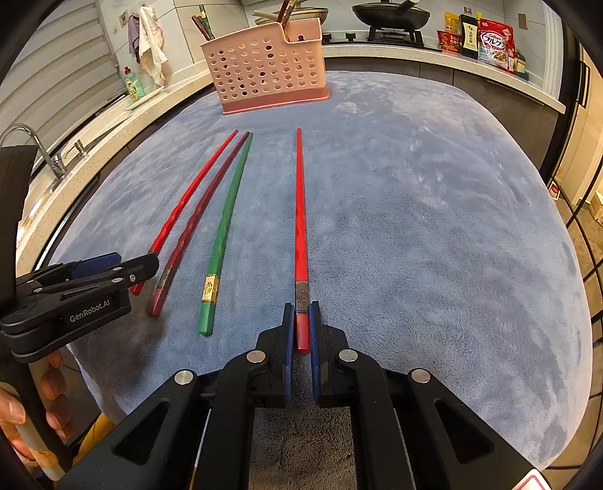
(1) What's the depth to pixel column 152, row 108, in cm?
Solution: 41.6
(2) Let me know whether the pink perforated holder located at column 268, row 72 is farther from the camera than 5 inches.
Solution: yes
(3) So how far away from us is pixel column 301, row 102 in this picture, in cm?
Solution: 31.1
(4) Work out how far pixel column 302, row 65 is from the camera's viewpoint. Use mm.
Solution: 262
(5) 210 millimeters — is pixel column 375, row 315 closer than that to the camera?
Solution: yes
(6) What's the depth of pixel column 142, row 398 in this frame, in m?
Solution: 0.102
